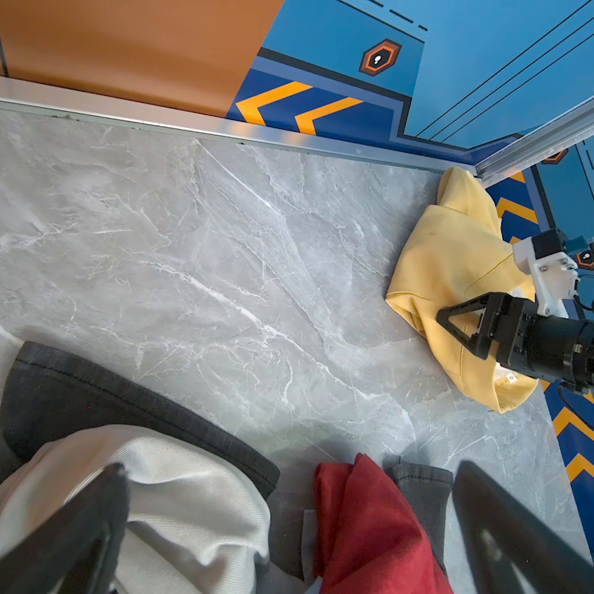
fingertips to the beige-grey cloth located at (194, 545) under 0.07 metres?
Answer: No.
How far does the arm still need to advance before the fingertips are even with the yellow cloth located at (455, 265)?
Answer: 0.339 metres.
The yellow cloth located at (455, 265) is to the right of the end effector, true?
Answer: Yes.
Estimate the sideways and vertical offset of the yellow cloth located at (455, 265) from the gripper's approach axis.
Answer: Right 0.216 metres, down 0.078 metres.
